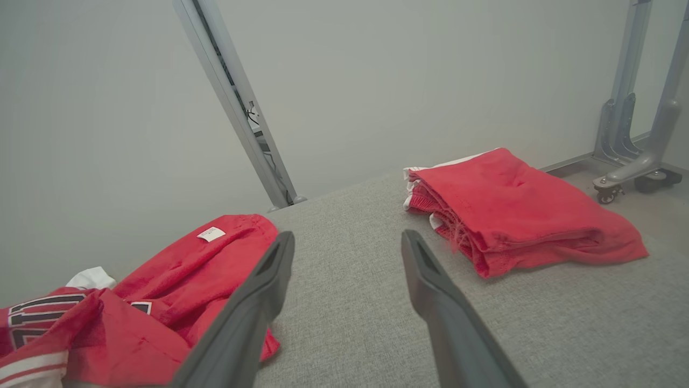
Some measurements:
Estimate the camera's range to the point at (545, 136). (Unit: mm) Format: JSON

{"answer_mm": 753}

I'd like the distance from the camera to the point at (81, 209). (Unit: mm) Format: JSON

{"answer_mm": 615}

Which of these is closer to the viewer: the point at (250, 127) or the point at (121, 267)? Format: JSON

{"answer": "point at (121, 267)"}

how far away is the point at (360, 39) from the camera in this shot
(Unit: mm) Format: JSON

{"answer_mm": 572}

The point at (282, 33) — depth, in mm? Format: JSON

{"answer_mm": 545}

